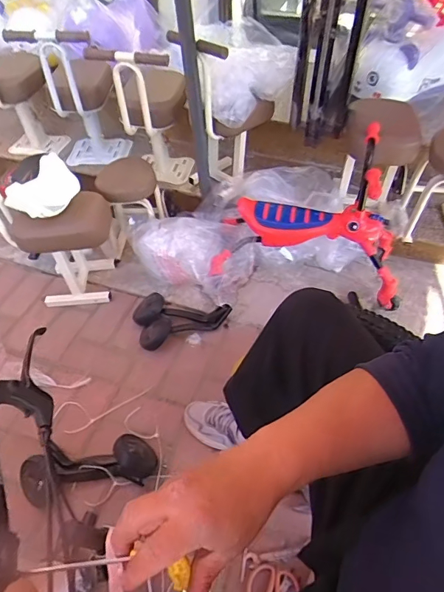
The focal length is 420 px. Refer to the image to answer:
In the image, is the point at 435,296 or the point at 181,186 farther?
the point at 181,186

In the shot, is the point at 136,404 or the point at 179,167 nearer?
the point at 136,404

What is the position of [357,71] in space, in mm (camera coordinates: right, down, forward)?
(477, -792, 1473)

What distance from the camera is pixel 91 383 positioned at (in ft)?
3.676

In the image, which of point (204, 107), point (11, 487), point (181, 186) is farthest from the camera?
point (181, 186)

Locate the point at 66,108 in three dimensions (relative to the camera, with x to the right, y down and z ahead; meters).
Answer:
(-0.520, -0.626, 1.399)

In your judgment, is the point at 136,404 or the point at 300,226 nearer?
the point at 136,404

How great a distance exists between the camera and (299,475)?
1.225ft

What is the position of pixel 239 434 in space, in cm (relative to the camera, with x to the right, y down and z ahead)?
(3.8, 30.1, 90.9)

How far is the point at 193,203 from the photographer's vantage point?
1496 mm

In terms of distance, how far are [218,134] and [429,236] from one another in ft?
2.392

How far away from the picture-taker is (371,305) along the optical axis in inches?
49.21

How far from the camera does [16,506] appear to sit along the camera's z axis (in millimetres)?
920

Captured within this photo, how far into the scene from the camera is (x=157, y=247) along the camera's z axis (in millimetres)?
1228

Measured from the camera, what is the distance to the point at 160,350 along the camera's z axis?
3.865ft

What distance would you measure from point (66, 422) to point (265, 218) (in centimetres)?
77.5

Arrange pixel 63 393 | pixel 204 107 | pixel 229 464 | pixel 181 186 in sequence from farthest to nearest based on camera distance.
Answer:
pixel 181 186 > pixel 204 107 > pixel 63 393 > pixel 229 464

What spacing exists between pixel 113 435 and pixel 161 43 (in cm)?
155.1

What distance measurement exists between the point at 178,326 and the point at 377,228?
63.0 centimetres

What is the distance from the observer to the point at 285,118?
4.961 ft

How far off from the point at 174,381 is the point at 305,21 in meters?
2.019

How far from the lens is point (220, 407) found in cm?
100.4

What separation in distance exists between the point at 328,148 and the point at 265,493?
1.332 metres
